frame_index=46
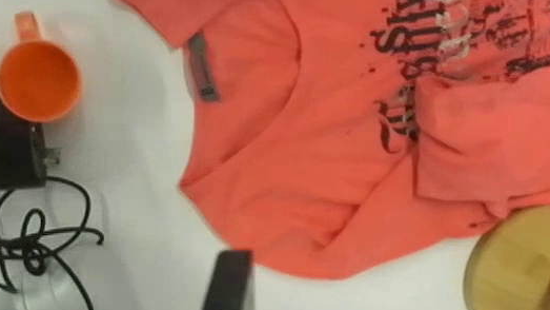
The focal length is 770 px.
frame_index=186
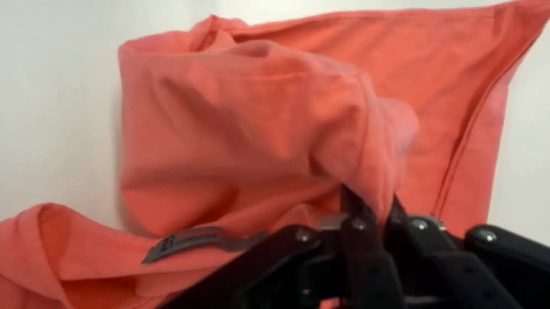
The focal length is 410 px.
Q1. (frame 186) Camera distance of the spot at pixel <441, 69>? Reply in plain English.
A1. I'd estimate 0.325 metres.

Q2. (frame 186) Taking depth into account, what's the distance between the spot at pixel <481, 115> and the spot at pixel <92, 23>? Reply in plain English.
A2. I'd say 0.302 metres.

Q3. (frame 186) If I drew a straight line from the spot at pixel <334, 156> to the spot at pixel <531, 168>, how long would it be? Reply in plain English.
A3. About 0.279 metres.

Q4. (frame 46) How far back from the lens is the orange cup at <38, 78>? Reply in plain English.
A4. 0.565 metres.

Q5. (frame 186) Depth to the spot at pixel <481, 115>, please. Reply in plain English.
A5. Around 0.325 metres.

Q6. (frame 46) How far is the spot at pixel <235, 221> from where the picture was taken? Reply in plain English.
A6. Roughly 0.636 metres.

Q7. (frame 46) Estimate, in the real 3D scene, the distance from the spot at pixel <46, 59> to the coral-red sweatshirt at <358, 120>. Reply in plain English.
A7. Best guess: 0.235 metres.

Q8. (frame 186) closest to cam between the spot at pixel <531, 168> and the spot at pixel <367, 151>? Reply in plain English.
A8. The spot at pixel <367, 151> is nearer.

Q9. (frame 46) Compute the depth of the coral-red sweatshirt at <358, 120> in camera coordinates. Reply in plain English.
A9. It's about 0.600 metres away.

